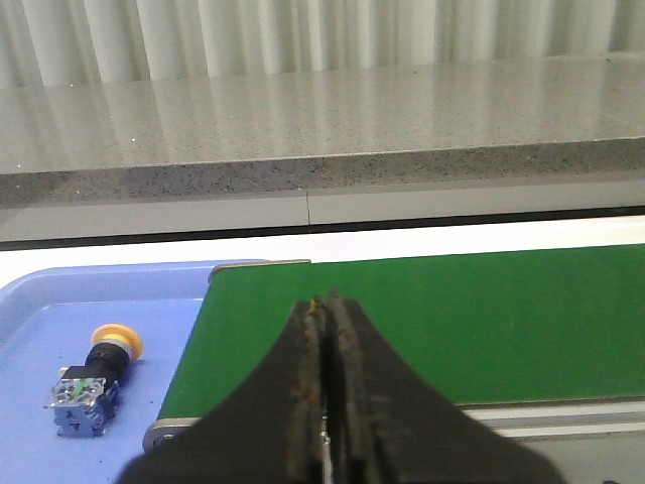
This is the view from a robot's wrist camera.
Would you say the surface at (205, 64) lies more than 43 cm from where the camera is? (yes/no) Yes
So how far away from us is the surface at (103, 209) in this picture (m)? 0.57
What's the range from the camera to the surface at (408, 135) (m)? 0.59
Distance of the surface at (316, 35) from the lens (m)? 1.02
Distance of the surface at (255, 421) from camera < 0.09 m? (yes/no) Yes
